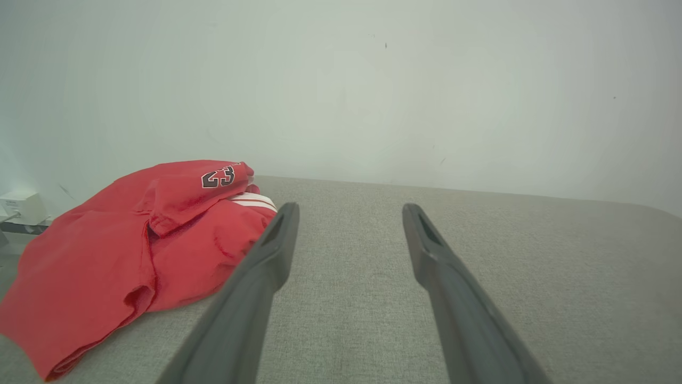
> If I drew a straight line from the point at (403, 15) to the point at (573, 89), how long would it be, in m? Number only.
0.439
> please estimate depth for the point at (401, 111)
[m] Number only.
0.607
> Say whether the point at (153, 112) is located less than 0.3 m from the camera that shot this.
no
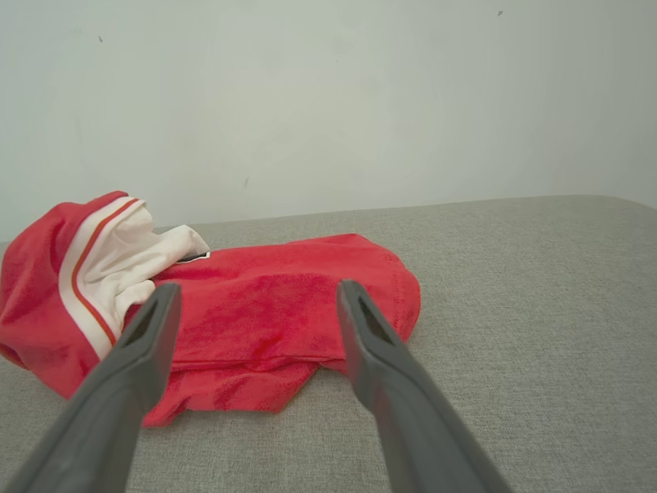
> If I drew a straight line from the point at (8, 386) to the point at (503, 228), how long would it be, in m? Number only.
0.457
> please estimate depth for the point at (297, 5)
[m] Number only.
0.566
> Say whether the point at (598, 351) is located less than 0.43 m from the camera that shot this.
yes
